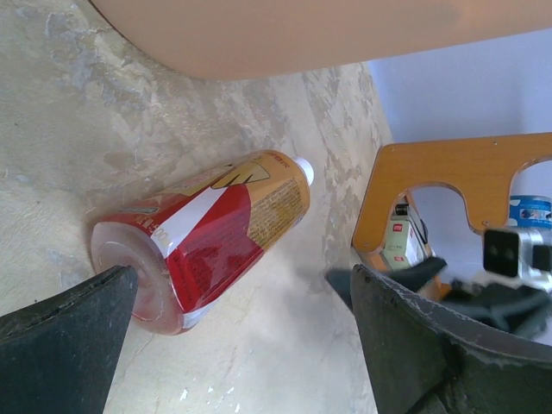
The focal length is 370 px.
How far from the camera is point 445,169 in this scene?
0.506 meters

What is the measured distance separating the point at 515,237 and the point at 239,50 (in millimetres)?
279

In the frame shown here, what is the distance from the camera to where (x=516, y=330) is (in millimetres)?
257

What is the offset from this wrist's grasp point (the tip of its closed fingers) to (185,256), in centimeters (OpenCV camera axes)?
(-3.0, -0.2, 2.6)

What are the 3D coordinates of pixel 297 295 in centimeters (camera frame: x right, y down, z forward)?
(2.3, 9.4, 39.4)

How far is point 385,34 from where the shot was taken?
0.161 meters

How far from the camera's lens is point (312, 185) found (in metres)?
0.415

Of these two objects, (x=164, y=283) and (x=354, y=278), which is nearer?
(x=354, y=278)

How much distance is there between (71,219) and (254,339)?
19.9 cm

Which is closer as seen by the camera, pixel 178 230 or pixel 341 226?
pixel 178 230

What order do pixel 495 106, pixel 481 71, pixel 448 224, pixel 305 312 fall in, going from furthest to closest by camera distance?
pixel 448 224 > pixel 495 106 > pixel 481 71 > pixel 305 312

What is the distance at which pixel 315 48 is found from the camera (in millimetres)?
185

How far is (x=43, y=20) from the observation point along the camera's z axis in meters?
0.181

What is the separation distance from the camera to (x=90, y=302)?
0.343 feet

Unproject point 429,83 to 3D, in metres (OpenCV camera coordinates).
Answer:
(0.228, -0.184, 0.561)

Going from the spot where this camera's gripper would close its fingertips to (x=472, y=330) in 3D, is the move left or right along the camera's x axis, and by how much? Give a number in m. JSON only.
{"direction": "right", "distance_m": 0.057}

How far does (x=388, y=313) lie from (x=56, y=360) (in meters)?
0.088

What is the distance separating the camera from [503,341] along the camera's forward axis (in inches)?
3.02

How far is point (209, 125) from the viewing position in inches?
10.99

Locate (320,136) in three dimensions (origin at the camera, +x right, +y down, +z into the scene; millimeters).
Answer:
(50, -79, 425)

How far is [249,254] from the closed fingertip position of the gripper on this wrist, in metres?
0.068

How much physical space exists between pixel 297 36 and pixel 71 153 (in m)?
0.132

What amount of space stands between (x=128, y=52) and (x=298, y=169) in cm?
13.4

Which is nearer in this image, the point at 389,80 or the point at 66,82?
the point at 66,82

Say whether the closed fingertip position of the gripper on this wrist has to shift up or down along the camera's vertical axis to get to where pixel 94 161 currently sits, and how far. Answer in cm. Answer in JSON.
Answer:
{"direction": "up", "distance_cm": 5.1}

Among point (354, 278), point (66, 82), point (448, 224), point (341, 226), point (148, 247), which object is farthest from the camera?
point (448, 224)

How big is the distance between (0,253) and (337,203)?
0.364 meters
